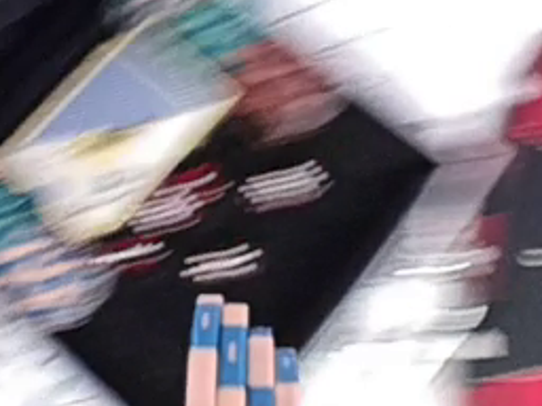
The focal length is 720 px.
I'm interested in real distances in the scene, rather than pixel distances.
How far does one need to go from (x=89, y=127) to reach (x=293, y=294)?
0.425 feet

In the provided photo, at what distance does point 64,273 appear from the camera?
1.098 feet

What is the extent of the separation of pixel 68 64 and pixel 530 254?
0.850 feet

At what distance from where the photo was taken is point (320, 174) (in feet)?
1.190

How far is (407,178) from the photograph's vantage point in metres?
0.343

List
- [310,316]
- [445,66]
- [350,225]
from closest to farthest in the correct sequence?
[310,316]
[350,225]
[445,66]

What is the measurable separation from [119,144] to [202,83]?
0.051 metres

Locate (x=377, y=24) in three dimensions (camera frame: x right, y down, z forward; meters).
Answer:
(0.060, -0.099, 0.391)

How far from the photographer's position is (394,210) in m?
0.336

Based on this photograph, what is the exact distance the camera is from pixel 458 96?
381 mm

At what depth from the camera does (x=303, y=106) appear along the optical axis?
1.181ft

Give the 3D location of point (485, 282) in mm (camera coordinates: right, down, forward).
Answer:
(109, 42, 357)

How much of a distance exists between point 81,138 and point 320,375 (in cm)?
16.7

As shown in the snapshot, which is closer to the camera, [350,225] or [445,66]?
[350,225]

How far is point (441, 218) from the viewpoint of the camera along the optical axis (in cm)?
36.4

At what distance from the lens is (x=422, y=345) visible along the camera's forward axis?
351mm

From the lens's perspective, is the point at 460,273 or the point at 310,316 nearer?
the point at 310,316

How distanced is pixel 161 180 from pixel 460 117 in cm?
16.1

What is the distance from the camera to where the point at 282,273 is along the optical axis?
35.2 centimetres

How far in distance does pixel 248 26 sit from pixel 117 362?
0.596 feet

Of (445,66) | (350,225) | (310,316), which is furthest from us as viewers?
(445,66)

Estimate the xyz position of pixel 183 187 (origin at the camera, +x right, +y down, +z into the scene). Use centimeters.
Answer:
(-4.3, -0.8, 35.6)

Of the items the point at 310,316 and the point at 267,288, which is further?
the point at 267,288
